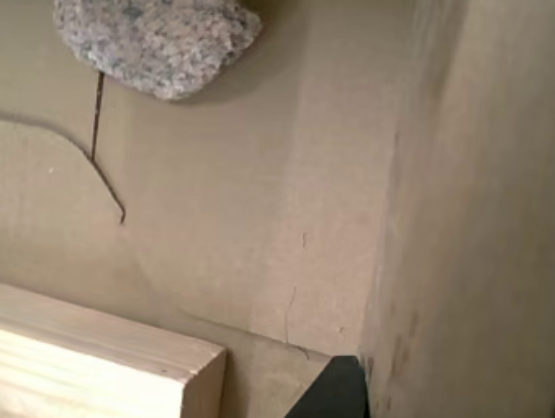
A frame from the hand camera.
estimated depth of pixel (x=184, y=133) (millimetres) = 225
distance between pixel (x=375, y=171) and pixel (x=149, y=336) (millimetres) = 98
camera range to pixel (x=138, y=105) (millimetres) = 229
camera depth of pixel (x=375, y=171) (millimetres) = 204
